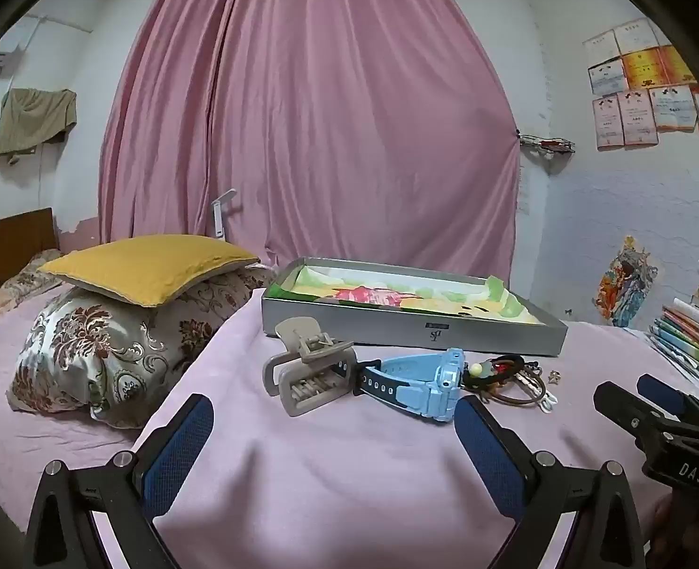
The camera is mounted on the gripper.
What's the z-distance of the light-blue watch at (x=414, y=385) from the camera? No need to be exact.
0.17 m
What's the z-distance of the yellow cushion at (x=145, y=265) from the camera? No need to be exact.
0.47 m
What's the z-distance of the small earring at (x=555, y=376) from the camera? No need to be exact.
0.23 m
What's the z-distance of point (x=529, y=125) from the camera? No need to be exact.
1.23 m
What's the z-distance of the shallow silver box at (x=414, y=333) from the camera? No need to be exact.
0.26 m
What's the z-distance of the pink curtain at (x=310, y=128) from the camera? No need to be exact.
1.28 m
